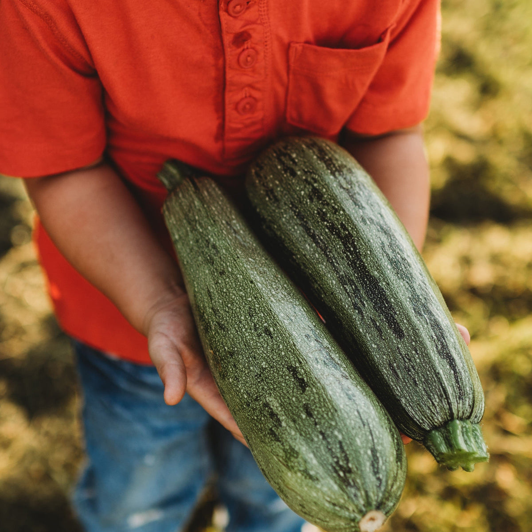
Calculate the distance from the zucchini stem at (457, 444) to the zucchini at (370, 291).
=> From the zucchini stem at (457, 444) to the zucchini at (370, 291) it is 10.9 cm.
Calculate the distance from the chest pocket at (329, 83) to the spot at (54, 198).
=> From the chest pocket at (329, 83) to the spot at (54, 198) it is 21.6 cm.
Calculate the distance from the spot at (187, 1) to the spot at (293, 146).
=> From the spot at (187, 1) to the spot at (293, 146) it is 13.1 cm.
What distance separates the chest pocket from the camera?
=> The camera depth at the chest pocket is 49.9 cm.
Need depth of the zucchini at (370, 291) from the camera.
=> The distance from the camera to the zucchini at (370, 291) comes out to 46.8 cm.
How far off is the zucchini stem at (457, 444) from whoever took this picture?
=> The distance from the camera to the zucchini stem at (457, 444) comes out to 43.8 cm.
